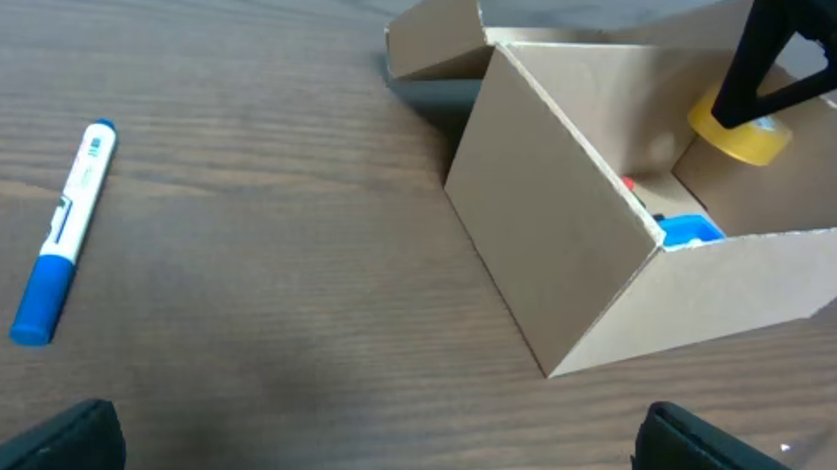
From the wrist camera's view, which side of the yellow tape roll faces away from the gripper: right or left?
right
To set a cup down as far from the yellow tape roll as possible, which side of the image should it go on, right or left?
left
